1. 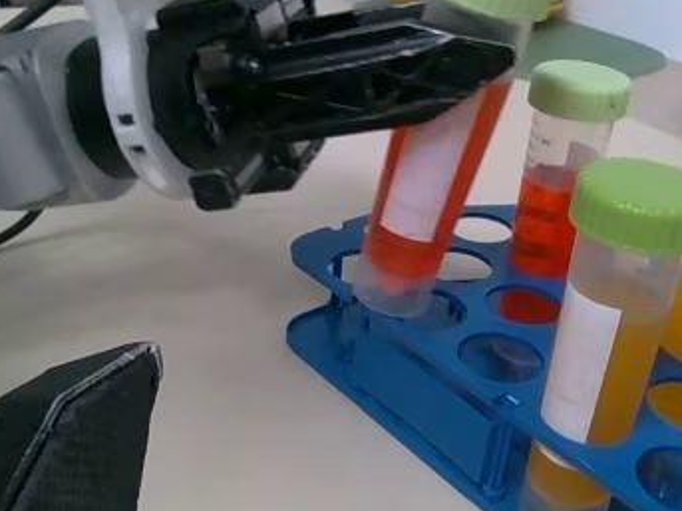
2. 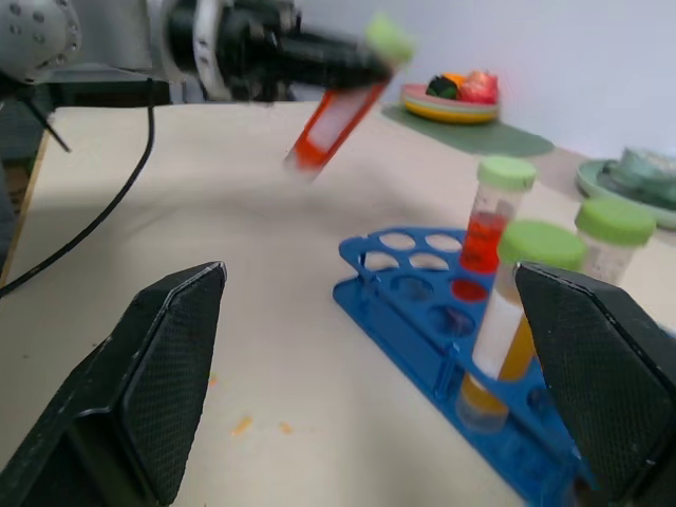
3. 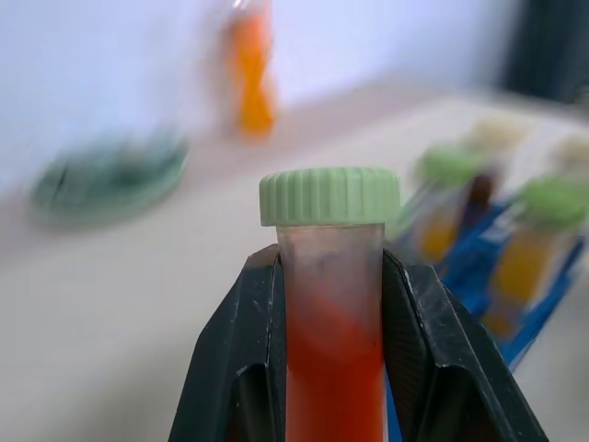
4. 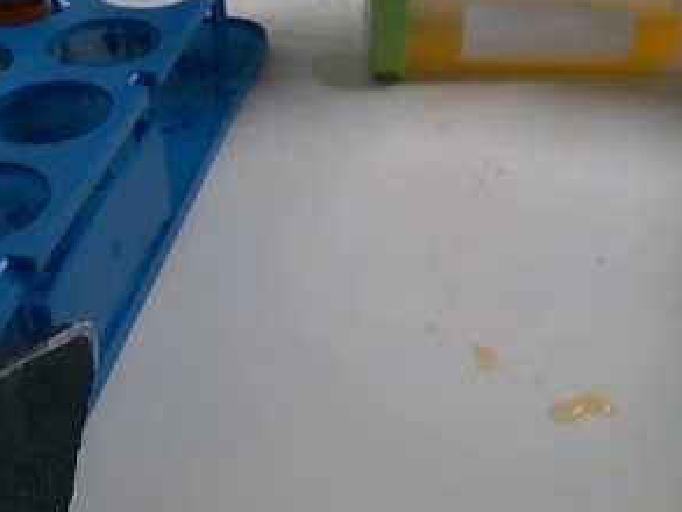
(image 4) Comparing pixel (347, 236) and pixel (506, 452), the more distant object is pixel (347, 236).
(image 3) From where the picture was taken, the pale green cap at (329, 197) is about 7.6 cm away.
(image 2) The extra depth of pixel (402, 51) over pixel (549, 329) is 17.1 cm.
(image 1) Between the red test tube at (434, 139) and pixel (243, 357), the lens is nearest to the red test tube at (434, 139).
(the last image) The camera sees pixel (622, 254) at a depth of 23.7 cm.
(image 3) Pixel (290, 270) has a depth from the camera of 8.5 cm.
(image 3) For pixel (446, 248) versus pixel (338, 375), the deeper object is pixel (446, 248).
